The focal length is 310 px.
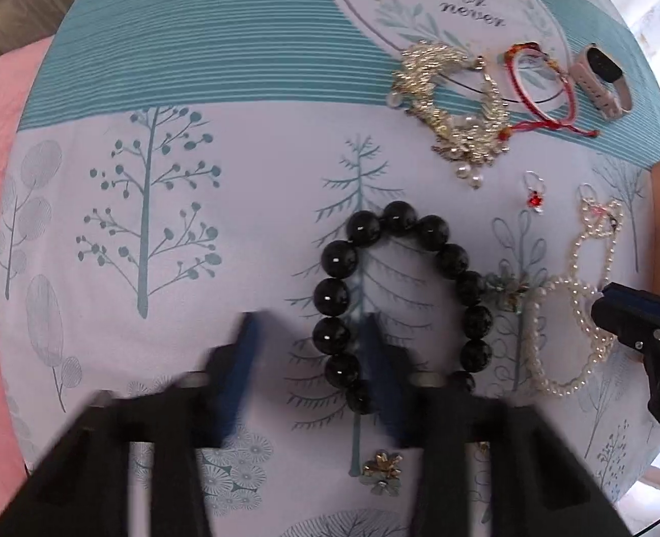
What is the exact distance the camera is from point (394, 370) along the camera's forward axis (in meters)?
0.080

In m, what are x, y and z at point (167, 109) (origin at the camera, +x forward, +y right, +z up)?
(0.099, -0.064, 0.061)

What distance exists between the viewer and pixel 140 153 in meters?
0.097

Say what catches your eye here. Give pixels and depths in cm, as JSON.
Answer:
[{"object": "black beads", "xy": [335, 297], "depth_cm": 9.5}]

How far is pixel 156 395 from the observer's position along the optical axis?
71mm

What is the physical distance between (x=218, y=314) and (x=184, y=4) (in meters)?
0.150

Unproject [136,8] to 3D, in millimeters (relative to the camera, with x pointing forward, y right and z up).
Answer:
(100, -105, 139)

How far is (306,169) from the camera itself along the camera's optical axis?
101mm

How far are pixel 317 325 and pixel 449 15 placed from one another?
160mm

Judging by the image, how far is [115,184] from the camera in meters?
0.096

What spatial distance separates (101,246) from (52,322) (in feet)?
0.144

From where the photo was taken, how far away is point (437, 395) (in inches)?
2.83

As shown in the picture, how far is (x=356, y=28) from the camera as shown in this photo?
10.7 centimetres

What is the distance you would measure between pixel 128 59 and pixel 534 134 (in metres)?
0.192

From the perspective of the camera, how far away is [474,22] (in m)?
0.113
